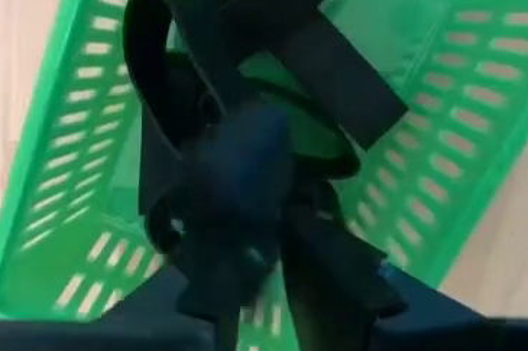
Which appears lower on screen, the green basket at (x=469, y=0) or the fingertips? The fingertips.
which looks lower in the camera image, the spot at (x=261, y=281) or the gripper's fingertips The spot at (x=261, y=281).
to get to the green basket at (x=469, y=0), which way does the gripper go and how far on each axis 67mm right, 49mm up, 55mm forward.
